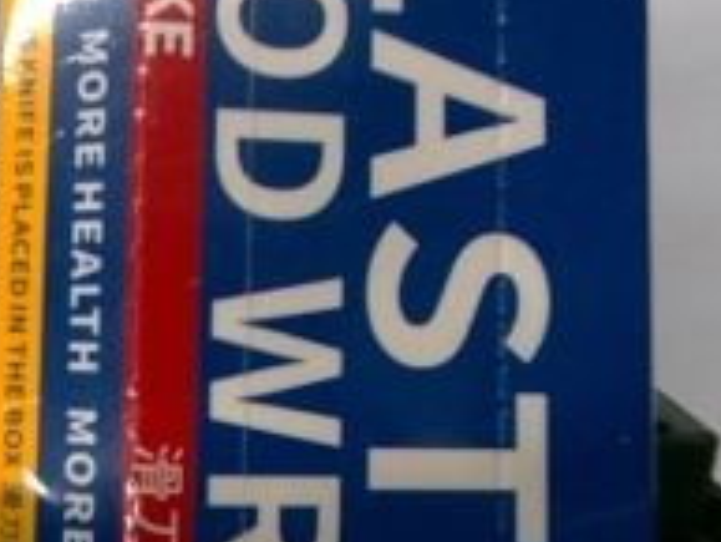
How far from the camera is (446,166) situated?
5.8 centimetres

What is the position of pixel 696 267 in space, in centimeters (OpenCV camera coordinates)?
(8.0, -0.1, 21.8)

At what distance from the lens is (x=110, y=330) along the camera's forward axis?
0.171 feet

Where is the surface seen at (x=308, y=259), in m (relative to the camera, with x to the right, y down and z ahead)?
(-0.004, -0.001, 0.055)

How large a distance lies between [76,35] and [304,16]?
1.6 cm

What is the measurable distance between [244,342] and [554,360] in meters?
0.021

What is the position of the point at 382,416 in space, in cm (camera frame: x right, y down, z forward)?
(0.1, 1.0, 5.5)

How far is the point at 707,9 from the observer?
235 millimetres

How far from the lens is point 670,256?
0.219 meters

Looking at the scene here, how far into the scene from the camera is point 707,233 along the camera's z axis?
22.0 centimetres

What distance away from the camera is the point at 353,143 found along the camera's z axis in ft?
0.185

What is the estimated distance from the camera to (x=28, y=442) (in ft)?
0.167

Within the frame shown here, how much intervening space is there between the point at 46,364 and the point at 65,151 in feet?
0.048

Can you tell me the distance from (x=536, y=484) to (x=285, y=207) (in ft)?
0.083

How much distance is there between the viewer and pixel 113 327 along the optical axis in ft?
0.171

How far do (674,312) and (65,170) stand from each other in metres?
0.189

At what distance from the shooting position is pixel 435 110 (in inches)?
2.29

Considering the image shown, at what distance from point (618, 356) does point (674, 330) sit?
16.5cm
